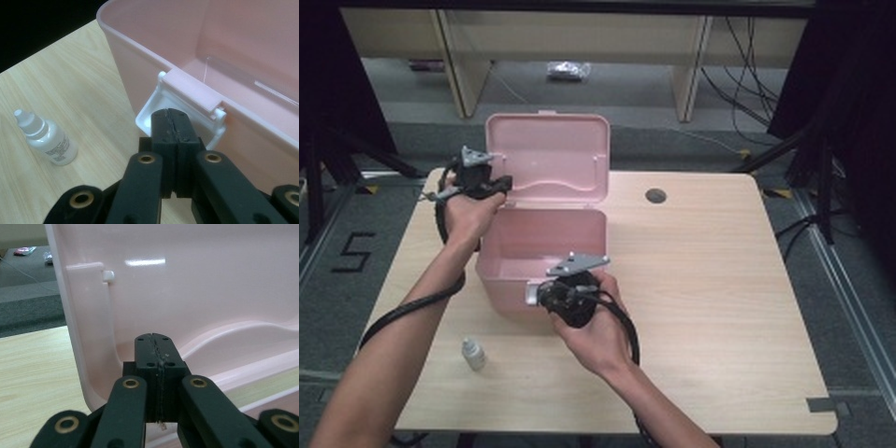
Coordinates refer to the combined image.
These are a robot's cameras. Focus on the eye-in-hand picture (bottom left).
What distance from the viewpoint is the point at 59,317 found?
4.080 feet

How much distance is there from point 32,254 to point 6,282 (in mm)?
485

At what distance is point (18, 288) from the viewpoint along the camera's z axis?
4.616 feet

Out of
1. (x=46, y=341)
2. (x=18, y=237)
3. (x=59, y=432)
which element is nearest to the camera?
(x=59, y=432)

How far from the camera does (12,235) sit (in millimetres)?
1119

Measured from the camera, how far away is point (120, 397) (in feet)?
0.21

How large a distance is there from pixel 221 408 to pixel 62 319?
130.9 cm

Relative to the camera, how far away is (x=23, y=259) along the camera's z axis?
1705mm

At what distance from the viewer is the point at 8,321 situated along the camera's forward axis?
1165 mm

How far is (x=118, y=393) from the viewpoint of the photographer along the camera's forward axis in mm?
66

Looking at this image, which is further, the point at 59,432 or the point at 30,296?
the point at 30,296

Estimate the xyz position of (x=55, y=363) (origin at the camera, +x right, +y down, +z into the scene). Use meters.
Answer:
(-0.136, 0.040, 0.283)

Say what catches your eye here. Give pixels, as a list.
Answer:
- lid (219, 285)

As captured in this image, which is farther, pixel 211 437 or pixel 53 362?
pixel 53 362

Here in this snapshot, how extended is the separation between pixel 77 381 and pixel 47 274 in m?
1.59

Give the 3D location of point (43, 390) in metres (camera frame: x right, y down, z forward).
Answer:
(-0.138, 0.071, 0.253)

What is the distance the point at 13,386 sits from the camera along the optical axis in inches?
9.91

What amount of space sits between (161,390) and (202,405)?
23 millimetres
